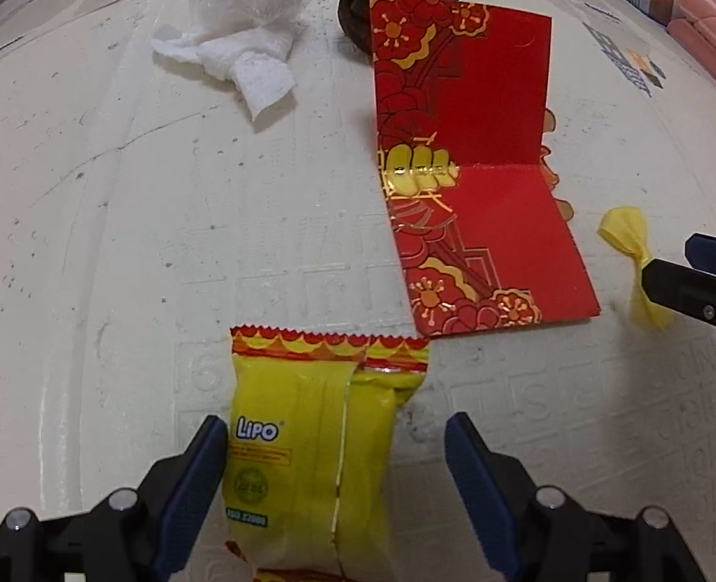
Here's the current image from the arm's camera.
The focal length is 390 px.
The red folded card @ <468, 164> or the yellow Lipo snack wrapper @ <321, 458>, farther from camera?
The red folded card, by depth.
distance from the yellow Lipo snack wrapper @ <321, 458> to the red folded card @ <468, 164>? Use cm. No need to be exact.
I'd say 15 centimetres.
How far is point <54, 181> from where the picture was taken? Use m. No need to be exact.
It's roughly 0.16 metres from the lens.
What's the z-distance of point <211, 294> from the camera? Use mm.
144 millimetres.
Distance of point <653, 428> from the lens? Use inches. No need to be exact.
About 5 inches from the camera.
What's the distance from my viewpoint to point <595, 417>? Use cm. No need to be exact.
The camera is 13 centimetres from point <595, 417>.
